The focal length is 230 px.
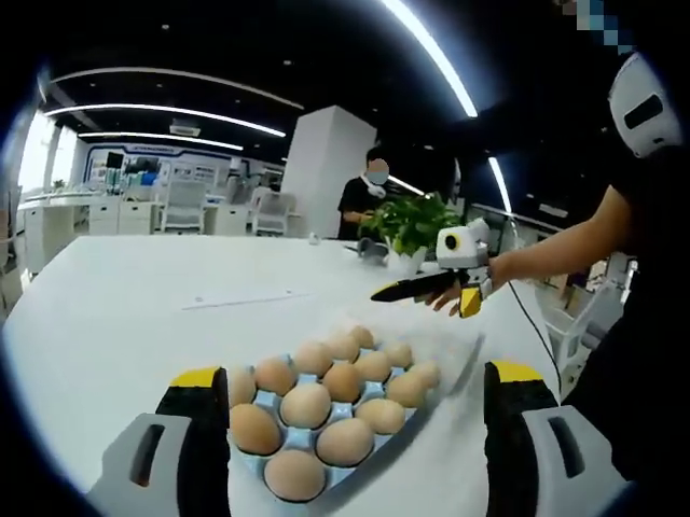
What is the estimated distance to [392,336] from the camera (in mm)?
385

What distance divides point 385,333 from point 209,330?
0.29 m

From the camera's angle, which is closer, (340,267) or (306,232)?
(340,267)

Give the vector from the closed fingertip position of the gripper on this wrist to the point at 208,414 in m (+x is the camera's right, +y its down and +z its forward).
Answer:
(-0.054, 0.009, -0.063)

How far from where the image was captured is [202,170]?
5.78m

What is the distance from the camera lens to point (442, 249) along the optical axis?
338 millimetres

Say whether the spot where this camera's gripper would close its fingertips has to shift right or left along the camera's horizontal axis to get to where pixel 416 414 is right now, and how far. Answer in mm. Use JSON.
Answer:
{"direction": "right", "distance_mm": 76}

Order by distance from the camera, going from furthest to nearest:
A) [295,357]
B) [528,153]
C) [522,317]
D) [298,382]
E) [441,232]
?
[528,153], [522,317], [441,232], [295,357], [298,382]

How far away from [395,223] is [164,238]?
33.70 inches

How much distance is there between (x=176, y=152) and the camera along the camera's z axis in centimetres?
474.9

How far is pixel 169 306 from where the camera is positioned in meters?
0.29

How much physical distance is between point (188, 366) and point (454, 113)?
3599mm

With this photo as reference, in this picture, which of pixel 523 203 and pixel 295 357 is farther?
pixel 523 203

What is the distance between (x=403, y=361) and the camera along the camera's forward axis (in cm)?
25.5

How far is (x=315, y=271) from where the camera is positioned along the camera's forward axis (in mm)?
673

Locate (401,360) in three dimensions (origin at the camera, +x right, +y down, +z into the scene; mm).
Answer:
(59, 119, 255)

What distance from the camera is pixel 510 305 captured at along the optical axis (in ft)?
2.48

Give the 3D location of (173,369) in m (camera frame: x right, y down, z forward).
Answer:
(-0.204, 0.123, 0.178)

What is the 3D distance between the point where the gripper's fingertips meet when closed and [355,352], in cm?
14.5

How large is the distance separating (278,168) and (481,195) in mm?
5222

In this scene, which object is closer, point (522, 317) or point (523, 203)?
point (522, 317)

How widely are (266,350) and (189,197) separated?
2.30m

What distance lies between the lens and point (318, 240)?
116.2cm

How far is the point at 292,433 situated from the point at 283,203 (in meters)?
2.85

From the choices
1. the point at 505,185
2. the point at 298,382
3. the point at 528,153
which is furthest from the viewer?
the point at 505,185

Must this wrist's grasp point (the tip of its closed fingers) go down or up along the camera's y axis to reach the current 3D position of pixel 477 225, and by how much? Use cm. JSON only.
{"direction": "up", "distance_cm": 10.6}

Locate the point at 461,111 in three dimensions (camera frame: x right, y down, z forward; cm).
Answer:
(150.3, -207.2, 239.1)
